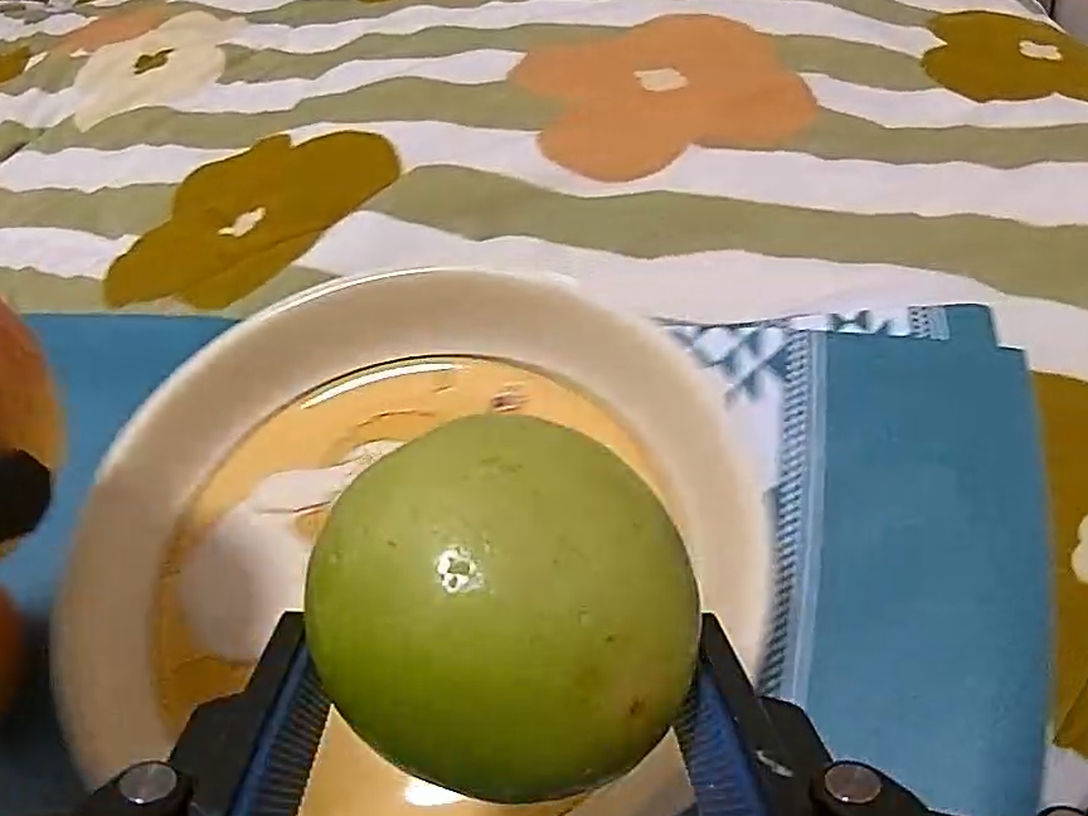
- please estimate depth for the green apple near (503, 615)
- Roughly 8.7 cm from the viewpoint.
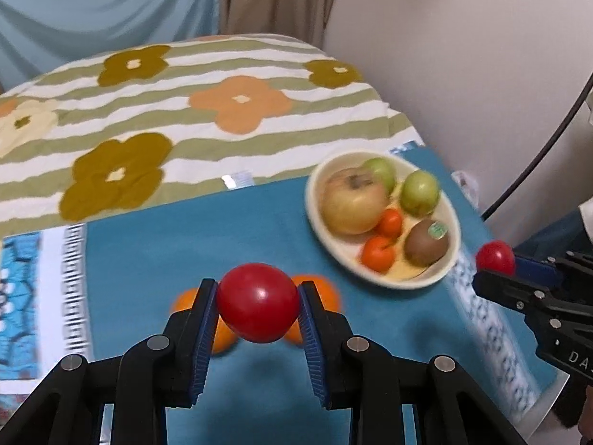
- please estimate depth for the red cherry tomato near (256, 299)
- Roughly 10.3 cm from the viewpoint.
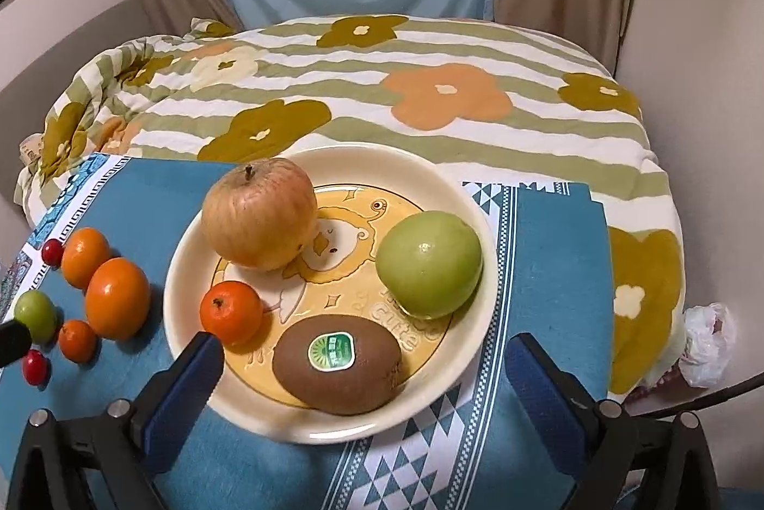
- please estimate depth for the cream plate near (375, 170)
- Roughly 24.1 cm from the viewpoint.
